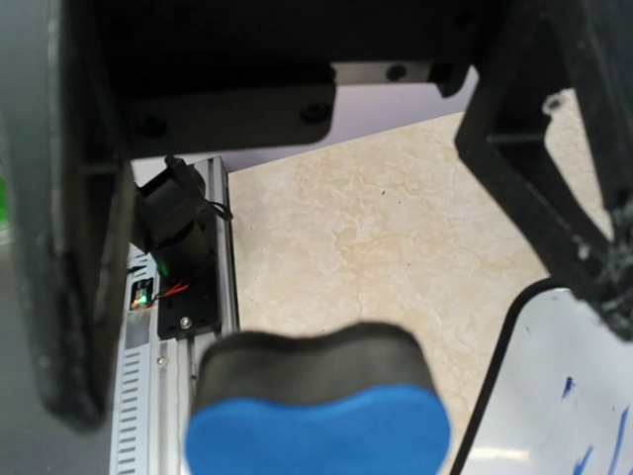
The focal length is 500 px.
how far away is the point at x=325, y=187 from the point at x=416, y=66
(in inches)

about 20.5 inches

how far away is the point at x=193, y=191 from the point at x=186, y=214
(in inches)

about 1.0 inches

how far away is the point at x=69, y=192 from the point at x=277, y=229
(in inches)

about 21.5 inches

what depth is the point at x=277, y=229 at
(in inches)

about 23.9 inches

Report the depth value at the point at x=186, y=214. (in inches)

about 19.4 inches

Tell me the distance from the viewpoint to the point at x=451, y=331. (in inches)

about 18.0 inches

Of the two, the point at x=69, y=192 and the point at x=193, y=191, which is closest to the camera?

the point at x=69, y=192

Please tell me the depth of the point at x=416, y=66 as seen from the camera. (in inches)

about 4.9 inches

